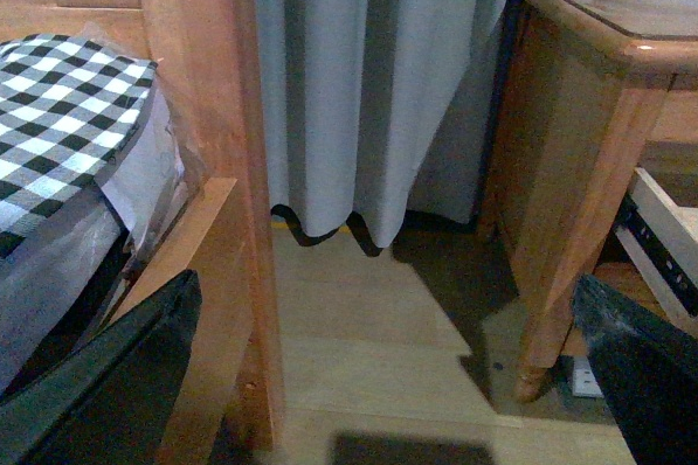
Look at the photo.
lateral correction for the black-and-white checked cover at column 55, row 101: left
